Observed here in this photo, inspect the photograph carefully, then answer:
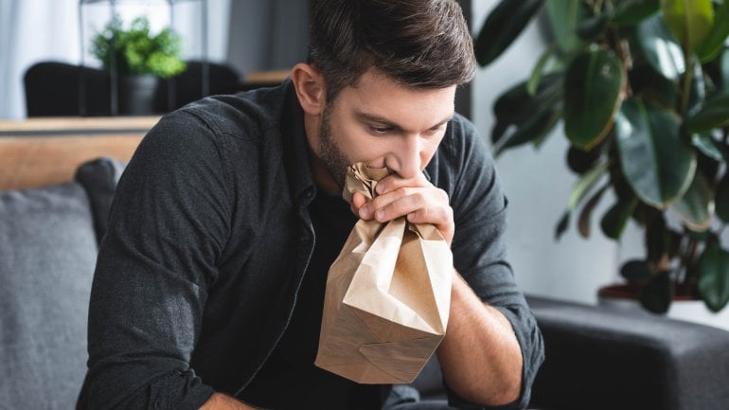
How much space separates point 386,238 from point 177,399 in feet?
0.99

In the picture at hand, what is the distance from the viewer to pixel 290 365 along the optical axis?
4.15ft

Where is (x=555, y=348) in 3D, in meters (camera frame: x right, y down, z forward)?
(0.35, 0.27, 1.65)

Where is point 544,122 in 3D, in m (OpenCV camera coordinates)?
(0.42, -0.19, 2.10)

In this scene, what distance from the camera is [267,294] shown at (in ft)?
3.88

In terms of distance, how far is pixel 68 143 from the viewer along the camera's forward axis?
173 centimetres

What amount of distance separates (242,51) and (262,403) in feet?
9.43

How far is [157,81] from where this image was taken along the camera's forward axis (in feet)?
6.85

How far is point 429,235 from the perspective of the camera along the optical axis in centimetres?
106

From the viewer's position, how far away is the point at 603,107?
1829 millimetres

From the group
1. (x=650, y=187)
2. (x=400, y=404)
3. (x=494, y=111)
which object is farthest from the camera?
(x=494, y=111)

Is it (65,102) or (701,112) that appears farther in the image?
(65,102)

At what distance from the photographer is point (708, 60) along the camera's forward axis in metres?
1.84

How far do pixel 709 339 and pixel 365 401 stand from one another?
62cm

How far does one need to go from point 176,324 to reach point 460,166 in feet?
1.61

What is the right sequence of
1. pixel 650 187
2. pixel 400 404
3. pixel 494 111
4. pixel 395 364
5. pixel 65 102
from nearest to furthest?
pixel 395 364 < pixel 400 404 < pixel 650 187 < pixel 494 111 < pixel 65 102

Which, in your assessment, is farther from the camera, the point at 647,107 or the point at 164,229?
the point at 647,107

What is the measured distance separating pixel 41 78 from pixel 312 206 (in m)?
1.66

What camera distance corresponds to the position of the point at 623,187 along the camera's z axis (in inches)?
82.6

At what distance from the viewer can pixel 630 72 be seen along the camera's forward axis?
2.09 meters

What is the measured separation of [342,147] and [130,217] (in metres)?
0.27

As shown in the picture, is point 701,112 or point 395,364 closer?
point 395,364

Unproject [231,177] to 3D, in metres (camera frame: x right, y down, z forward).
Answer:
(-0.17, -0.03, 1.12)
